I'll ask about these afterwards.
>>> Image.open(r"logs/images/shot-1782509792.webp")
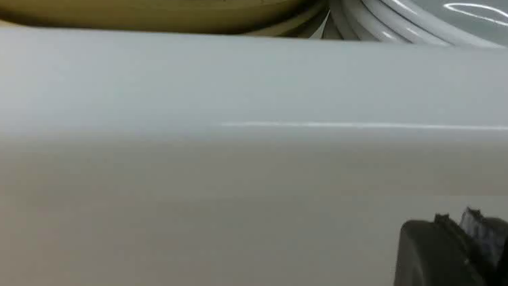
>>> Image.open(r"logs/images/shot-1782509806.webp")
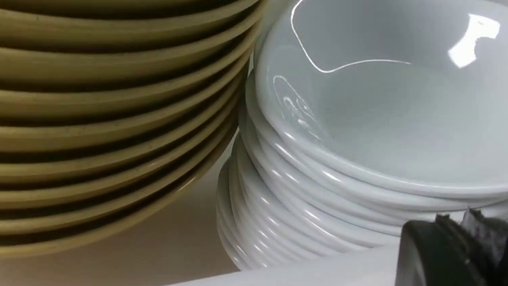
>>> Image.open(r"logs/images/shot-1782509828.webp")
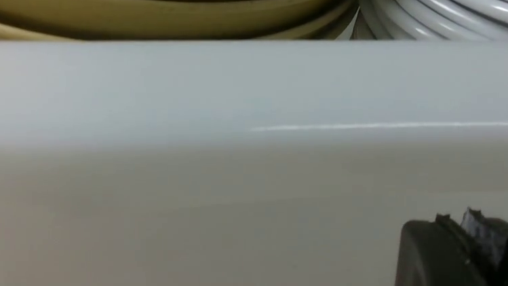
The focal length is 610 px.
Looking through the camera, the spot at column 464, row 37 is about 0.194 m away.
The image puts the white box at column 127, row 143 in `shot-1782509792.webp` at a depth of 0.109 m.
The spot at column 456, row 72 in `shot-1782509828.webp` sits 0.129 m from the camera.
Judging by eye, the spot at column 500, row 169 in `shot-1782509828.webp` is 0.127 m from the camera.
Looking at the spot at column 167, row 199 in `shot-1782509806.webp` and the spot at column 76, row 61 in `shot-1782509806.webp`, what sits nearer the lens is the spot at column 76, row 61 in `shot-1782509806.webp`.
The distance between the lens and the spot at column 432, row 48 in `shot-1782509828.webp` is 0.133 m.
